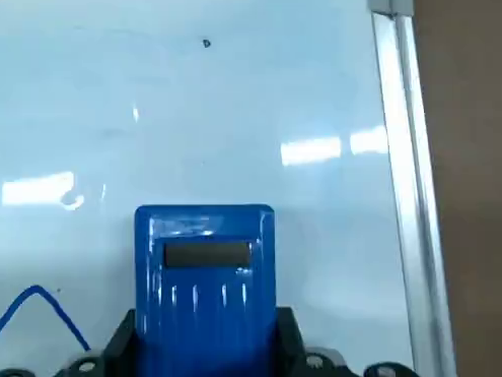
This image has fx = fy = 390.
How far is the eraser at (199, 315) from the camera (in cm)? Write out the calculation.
Real span ≈ 4.7 cm
Opposite edges: (135, 315), (277, 315)
Span in pixels = 277 - 135 = 142 px
Distance = focal length · real span / span in pixels = 390 · 4.7 / 142 = 12.9 cm
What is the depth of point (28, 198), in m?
0.177
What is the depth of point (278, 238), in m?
0.167
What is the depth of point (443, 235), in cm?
18.0
